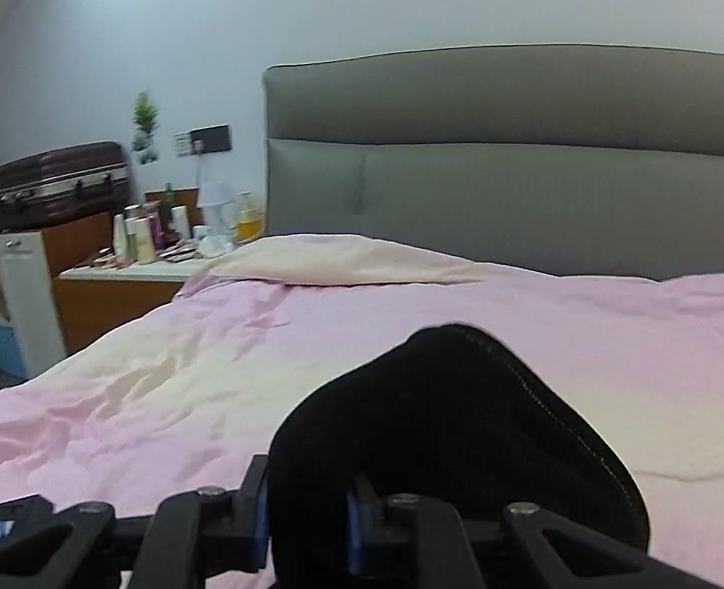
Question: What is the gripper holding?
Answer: The gripper is holding a piece of black fabric.

Question: Estimate the depth separation of the point at (57, 131) relative to the bed at pixel (168, 375). Reply in plain English.
Answer: The point at (57, 131) sits 151.7 centimetres further back.

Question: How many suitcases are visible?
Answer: One suitcase

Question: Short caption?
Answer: Gripper with black cloth in a bedroom

Question: Now find how far the bed at pixel (168, 375) is from the point at (307, 307). Reply in plain English.
Answer: Close to 28.8 centimetres.

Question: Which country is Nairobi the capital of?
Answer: Nairobi is the capital of Kenya.

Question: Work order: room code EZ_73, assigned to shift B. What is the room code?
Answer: The room code is EZ_73.

